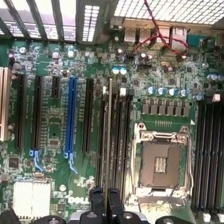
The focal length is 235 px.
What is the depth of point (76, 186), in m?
0.292
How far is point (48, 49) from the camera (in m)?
0.287
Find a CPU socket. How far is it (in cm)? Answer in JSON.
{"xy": [162, 160], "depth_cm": 29.4}
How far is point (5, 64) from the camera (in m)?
0.283
